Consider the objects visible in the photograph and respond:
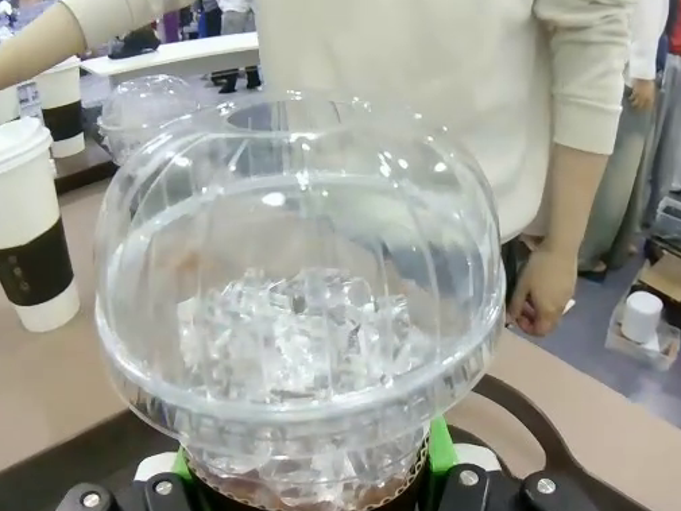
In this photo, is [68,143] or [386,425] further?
[68,143]

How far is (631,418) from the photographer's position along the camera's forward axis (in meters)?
0.280

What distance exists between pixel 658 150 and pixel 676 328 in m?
1.054

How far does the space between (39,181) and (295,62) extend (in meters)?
0.300

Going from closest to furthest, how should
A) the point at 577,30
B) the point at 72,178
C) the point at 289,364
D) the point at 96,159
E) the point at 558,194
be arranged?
the point at 289,364 → the point at 577,30 → the point at 558,194 → the point at 72,178 → the point at 96,159

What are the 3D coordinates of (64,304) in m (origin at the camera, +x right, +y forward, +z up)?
(-0.239, 0.375, -0.040)

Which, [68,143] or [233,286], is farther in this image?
[68,143]

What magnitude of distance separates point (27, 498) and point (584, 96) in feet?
1.858

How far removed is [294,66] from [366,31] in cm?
9.9

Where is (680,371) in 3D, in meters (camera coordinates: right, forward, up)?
(1.213, 1.420, -0.413)

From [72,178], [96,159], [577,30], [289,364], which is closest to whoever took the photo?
[289,364]

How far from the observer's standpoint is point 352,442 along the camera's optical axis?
79mm

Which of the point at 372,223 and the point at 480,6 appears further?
the point at 480,6

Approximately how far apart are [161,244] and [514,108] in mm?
474

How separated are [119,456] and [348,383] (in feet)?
0.813

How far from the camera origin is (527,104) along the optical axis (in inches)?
19.12

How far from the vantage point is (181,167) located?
0.087 metres

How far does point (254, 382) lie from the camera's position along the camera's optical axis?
2.98 inches

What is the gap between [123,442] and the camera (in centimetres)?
26.1

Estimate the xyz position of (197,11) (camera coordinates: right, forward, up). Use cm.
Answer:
(-169.7, 507.7, 284.7)

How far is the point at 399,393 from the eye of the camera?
7.8 centimetres

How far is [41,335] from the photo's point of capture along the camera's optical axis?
1.199ft

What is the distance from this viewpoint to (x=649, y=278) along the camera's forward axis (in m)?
1.657
